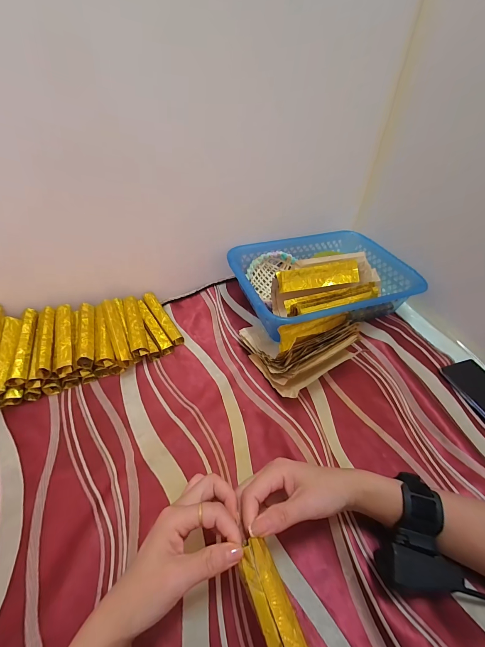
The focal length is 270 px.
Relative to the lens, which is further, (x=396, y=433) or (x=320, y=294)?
(x=320, y=294)

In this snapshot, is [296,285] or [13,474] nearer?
[13,474]

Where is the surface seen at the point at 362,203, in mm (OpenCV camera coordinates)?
(280, -279, 637)

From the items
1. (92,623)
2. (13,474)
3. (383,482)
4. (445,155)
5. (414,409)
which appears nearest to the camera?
(92,623)

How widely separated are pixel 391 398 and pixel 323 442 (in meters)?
0.14

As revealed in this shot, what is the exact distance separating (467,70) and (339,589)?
0.70 meters

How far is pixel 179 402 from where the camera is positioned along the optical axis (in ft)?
1.36

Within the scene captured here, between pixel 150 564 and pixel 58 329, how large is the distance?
36.5 centimetres

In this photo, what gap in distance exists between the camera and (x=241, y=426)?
392 millimetres

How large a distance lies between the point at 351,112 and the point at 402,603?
2.606ft

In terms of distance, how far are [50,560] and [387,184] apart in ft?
2.62

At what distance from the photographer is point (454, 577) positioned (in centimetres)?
25.5

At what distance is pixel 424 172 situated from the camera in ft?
1.64

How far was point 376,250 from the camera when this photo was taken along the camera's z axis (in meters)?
0.59

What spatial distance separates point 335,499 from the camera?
0.840ft

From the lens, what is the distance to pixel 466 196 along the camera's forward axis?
43.6 cm

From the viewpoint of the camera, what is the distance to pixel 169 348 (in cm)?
48.5

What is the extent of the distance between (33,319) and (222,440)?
36.9cm

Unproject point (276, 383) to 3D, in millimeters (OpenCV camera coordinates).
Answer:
(52, 92, 420)

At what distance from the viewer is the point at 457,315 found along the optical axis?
50.7 centimetres

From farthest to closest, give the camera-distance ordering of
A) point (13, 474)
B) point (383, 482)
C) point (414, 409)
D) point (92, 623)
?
point (414, 409), point (13, 474), point (383, 482), point (92, 623)

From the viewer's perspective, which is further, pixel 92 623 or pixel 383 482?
pixel 383 482

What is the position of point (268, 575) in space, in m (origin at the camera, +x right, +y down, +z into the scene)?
(0.020, 0.195, 0.211)
